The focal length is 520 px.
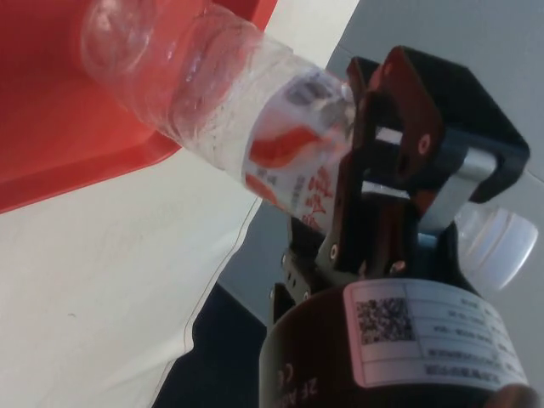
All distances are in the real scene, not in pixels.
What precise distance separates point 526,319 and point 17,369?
1.017m

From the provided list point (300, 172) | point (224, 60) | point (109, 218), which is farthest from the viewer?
point (109, 218)

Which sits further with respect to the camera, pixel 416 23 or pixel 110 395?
pixel 416 23

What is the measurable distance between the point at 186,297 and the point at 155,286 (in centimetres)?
12.2

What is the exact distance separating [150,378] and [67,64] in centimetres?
62.8

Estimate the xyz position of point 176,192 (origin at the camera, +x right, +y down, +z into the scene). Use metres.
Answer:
(-0.085, -0.019, 0.454)

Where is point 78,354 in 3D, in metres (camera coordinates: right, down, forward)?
(-0.193, 0.139, 0.515)

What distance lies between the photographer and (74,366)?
1.728 ft

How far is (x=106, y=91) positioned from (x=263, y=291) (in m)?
1.252

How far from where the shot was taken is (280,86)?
0.232m

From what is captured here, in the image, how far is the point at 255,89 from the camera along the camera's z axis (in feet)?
0.774

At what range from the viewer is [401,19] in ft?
3.440

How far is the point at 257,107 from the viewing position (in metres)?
0.232

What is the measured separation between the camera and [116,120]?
0.321 metres

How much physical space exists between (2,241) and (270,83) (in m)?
0.194

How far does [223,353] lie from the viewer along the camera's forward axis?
1426mm

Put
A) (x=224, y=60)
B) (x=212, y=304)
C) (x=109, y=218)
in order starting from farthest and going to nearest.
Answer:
(x=212, y=304) → (x=109, y=218) → (x=224, y=60)

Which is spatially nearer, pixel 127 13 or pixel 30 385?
pixel 127 13

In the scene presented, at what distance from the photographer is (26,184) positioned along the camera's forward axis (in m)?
0.292

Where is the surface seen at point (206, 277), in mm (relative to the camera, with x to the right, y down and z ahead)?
(-89, 84, 681)

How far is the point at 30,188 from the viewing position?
0.968ft

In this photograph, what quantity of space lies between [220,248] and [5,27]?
44.9cm

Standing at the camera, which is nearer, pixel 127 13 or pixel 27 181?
pixel 127 13
